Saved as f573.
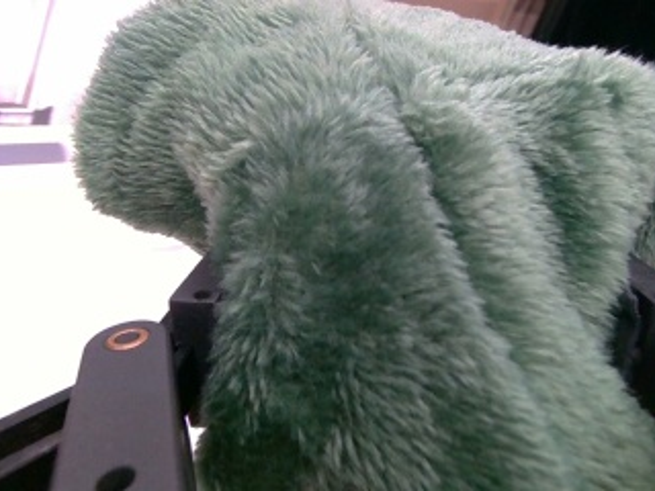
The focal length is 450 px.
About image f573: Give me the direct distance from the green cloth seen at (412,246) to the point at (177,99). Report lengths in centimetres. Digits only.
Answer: 5.0
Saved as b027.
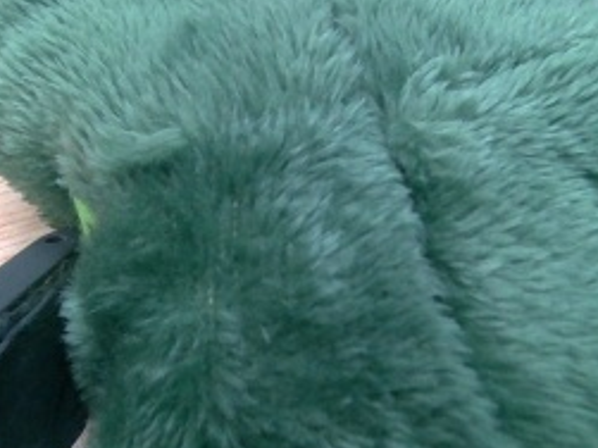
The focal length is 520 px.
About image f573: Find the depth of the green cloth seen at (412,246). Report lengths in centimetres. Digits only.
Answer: 6.0
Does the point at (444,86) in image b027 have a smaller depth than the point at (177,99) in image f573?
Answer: yes
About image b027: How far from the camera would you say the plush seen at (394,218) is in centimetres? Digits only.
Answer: 5.5
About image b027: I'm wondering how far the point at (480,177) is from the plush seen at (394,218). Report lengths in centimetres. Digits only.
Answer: 1.1
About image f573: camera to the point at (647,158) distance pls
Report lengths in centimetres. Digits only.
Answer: 6.8
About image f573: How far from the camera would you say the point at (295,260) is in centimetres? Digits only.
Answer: 6.3
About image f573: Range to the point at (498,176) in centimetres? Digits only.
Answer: 6.2
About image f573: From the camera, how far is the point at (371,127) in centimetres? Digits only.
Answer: 6.5
